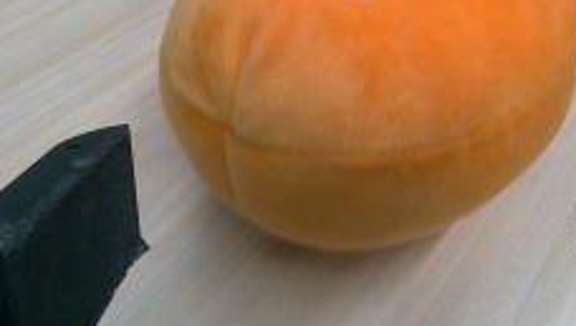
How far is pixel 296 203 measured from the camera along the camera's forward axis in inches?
5.27

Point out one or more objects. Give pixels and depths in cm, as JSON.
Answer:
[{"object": "plush", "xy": [372, 54], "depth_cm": 11.7}]

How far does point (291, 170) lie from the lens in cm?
12.7

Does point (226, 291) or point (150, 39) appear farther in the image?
point (150, 39)

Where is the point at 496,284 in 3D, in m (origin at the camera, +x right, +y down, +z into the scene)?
(0.071, 0.041, 0.188)

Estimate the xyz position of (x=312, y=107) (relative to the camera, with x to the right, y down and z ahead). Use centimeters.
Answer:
(0.5, -1.2, 11.9)

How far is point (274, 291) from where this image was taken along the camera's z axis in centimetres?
18.5

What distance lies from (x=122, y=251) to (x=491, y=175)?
9.4 cm

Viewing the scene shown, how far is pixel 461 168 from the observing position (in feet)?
0.43

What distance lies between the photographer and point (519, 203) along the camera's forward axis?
0.21 metres

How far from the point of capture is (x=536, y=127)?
0.464ft

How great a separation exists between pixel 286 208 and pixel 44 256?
7.3 cm

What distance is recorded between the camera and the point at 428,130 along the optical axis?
0.12 metres

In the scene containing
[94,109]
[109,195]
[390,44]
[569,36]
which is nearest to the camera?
[109,195]

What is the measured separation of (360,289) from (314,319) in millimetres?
19

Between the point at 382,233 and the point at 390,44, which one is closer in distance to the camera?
the point at 390,44

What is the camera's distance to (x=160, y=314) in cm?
18.0

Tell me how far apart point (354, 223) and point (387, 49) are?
0.05 m
